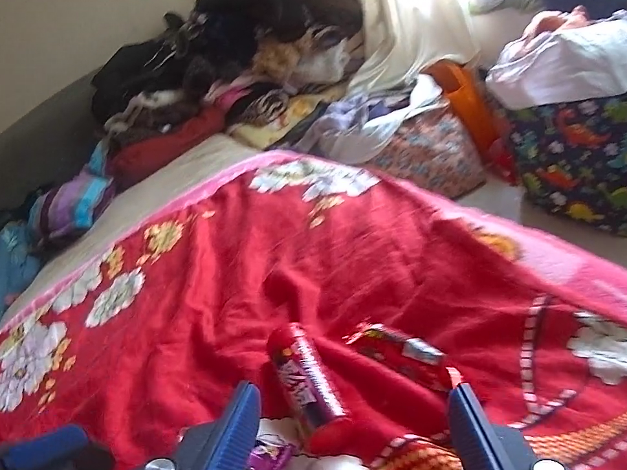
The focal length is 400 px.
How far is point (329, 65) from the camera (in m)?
1.48
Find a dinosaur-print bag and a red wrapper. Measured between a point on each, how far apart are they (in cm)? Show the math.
Dinosaur-print bag: at (589, 155), depth ~ 86.5 cm
Red wrapper: at (312, 397), depth ~ 22.2 cm
Offset in the image plane ~ 76.4 cm
Depth offset = 86.5 - 22.2 = 64.3 cm
Total distance = sqrt(offset in the image plane**2 + depth offset**2) = sqrt(76.4**2 + 64.3**2) = 99.9 cm
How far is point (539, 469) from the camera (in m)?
0.07
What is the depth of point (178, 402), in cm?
26.7
